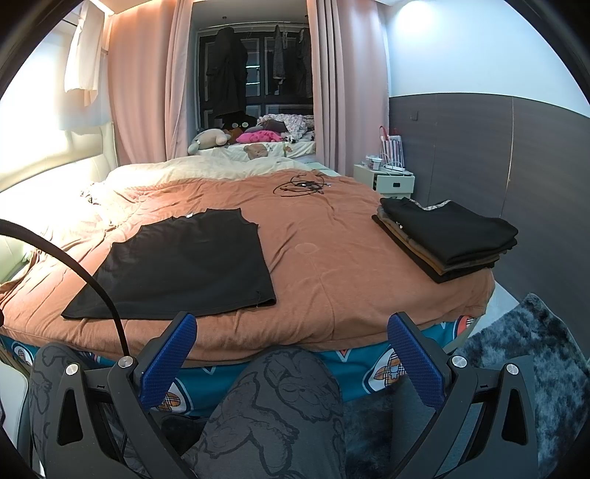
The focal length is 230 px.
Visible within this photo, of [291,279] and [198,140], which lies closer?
[291,279]

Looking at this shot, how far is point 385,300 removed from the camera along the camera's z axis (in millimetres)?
413

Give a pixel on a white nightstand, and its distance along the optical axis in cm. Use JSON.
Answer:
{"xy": [385, 180], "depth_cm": 164.1}

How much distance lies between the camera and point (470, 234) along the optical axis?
1.401ft

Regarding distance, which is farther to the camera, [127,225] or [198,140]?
[198,140]

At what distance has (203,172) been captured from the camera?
125.0 cm

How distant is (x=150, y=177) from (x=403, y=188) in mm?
1841

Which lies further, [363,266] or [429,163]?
[429,163]

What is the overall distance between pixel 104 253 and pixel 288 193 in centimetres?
81.4

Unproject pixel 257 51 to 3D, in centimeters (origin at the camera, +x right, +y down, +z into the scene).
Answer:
(-42.2, -247.3, 207.8)

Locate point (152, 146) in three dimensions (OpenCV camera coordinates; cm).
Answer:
(-118.2, -87.9, 157.5)

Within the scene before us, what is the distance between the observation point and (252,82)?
2.28 m

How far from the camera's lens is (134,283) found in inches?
17.92

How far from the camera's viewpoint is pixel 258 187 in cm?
112.6

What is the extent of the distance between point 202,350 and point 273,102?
9.073 ft

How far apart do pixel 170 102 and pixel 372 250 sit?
1828 millimetres

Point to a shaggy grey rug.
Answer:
(534, 354)

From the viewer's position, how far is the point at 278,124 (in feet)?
6.10

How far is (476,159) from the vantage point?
104.6 centimetres
